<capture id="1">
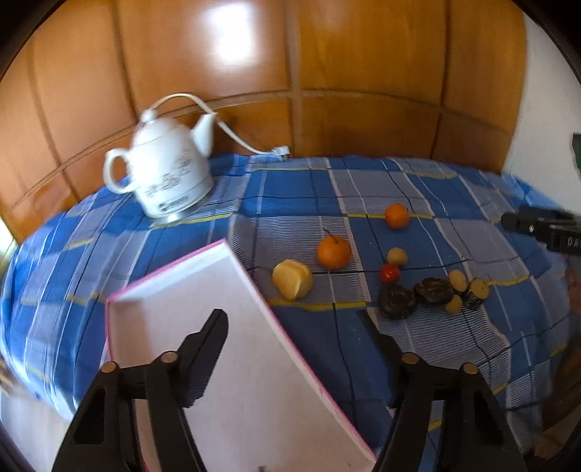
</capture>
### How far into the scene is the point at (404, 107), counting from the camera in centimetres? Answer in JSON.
{"result_cm": 39.8}

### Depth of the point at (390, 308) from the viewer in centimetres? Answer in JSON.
{"result_cm": 21.0}

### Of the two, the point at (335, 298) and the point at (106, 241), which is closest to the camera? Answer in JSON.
{"result": "point at (335, 298)"}

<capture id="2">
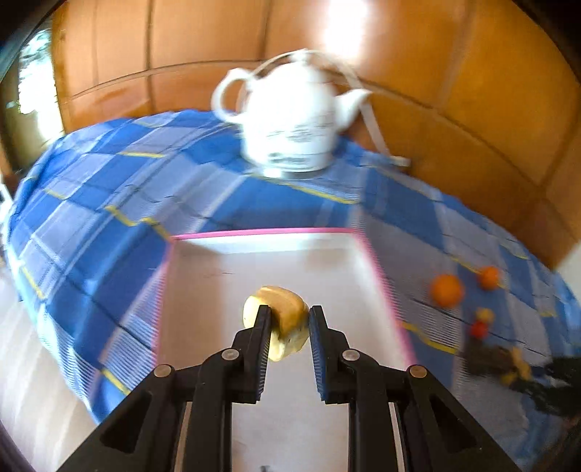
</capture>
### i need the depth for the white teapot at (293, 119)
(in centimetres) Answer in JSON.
{"result_cm": 25.5}

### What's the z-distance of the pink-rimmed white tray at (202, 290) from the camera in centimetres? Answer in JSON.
{"result_cm": 19.0}

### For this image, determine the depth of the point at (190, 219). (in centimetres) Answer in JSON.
{"result_cm": 24.7}

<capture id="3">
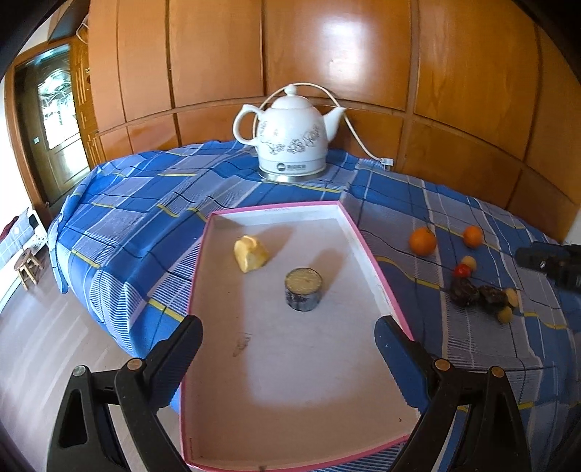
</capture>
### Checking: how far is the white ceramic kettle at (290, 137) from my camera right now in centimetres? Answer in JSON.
{"result_cm": 37.3}

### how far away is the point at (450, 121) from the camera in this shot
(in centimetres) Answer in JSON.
{"result_cm": 36.9}

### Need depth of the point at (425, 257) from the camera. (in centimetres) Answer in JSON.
{"result_cm": 27.6}

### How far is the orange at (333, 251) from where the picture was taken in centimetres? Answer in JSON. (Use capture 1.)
{"result_cm": 25.4}

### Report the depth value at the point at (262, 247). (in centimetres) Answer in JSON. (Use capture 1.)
{"result_cm": 28.9}

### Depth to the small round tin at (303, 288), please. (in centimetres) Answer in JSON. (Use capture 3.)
{"result_cm": 20.2}

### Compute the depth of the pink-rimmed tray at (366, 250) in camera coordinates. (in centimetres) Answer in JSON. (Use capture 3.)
{"result_cm": 23.9}

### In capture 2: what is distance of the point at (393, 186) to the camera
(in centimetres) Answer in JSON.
{"result_cm": 35.8}

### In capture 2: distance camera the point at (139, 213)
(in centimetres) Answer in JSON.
{"result_cm": 24.0}

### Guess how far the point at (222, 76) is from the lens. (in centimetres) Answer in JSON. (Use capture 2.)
{"result_cm": 39.9}

